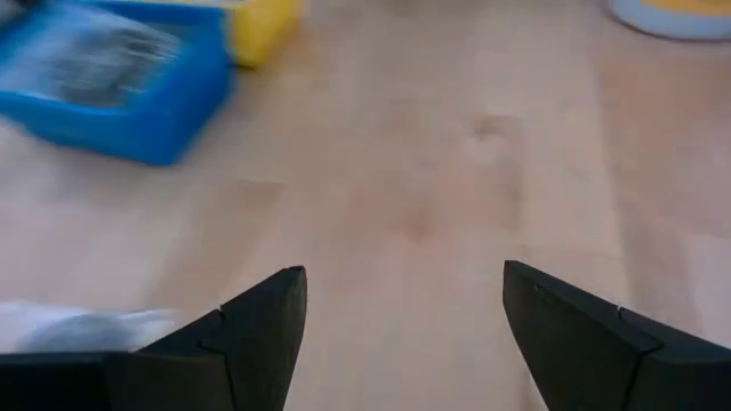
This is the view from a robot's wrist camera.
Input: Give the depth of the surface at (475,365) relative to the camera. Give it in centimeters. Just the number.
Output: 16.1
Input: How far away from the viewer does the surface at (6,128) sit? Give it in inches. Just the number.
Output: 11.6
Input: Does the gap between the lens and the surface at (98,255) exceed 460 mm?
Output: No
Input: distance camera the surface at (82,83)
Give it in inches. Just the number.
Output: 9.2
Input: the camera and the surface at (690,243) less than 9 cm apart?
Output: No
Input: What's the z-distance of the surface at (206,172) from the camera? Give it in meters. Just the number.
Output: 0.243
